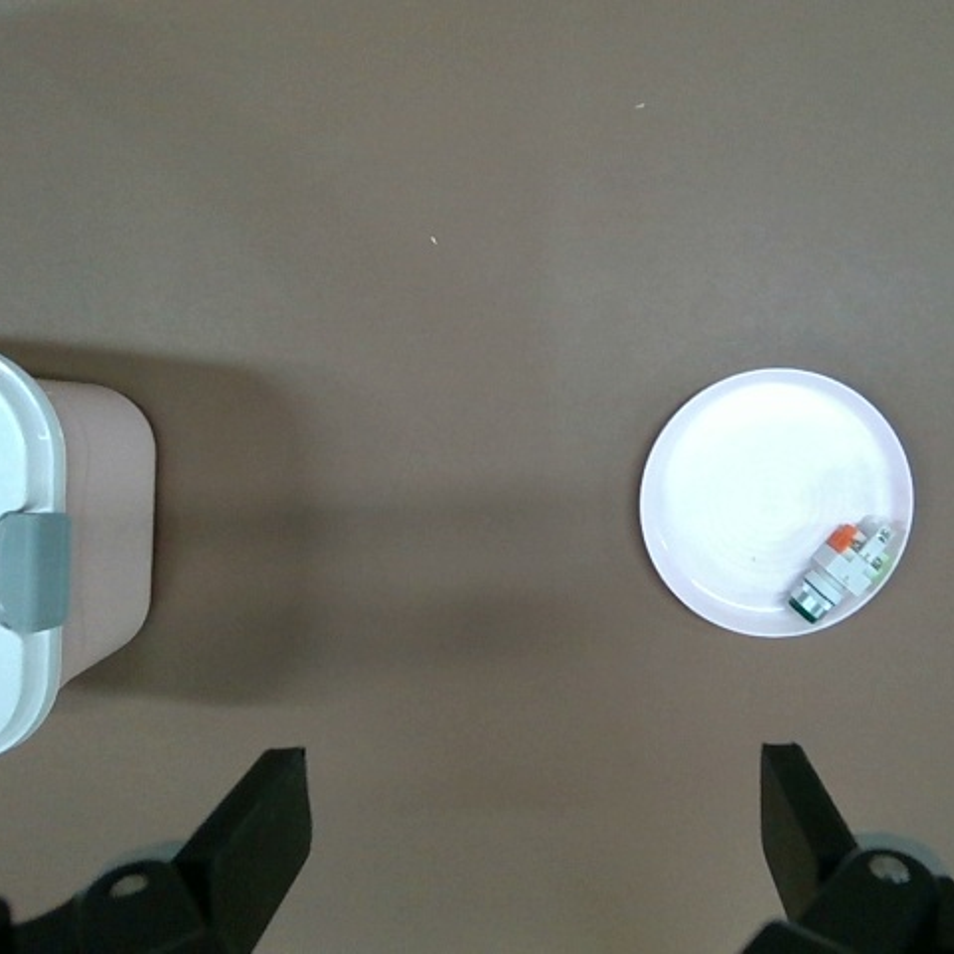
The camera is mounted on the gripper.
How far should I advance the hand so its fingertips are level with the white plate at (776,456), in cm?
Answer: Around 37.7 cm
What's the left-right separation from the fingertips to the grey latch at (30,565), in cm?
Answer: Left by 28.4 cm
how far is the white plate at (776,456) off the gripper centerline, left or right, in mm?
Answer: Right by 148 mm
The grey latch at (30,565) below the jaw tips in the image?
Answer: No
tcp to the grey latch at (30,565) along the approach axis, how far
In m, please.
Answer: Around 0.247 m
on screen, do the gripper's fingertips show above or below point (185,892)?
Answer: Above
